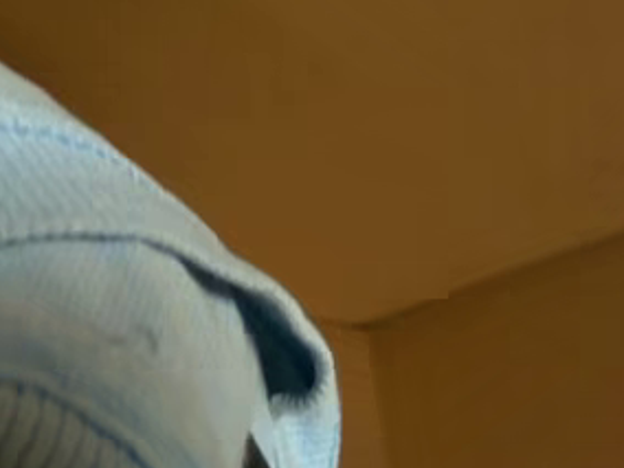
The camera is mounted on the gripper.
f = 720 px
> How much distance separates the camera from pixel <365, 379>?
It's 0.604 m away.
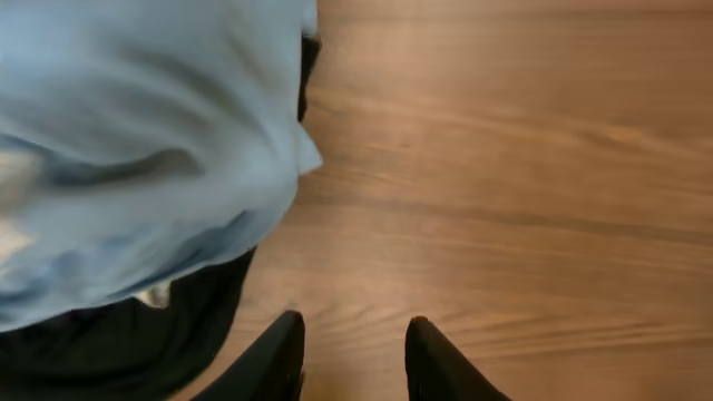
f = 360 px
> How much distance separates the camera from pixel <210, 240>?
It's 0.219 m away.
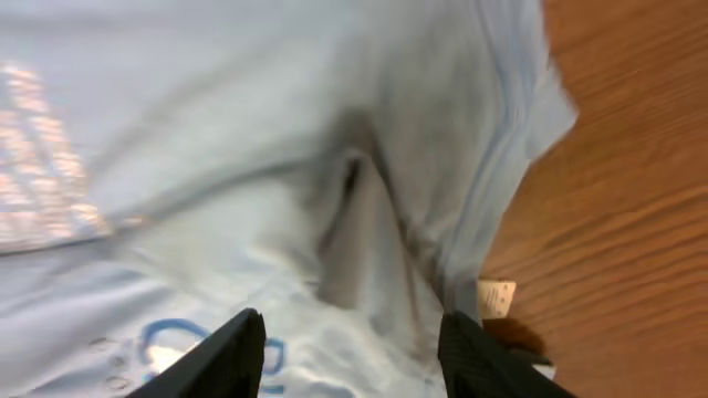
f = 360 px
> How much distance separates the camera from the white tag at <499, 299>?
It's 0.206 m away.
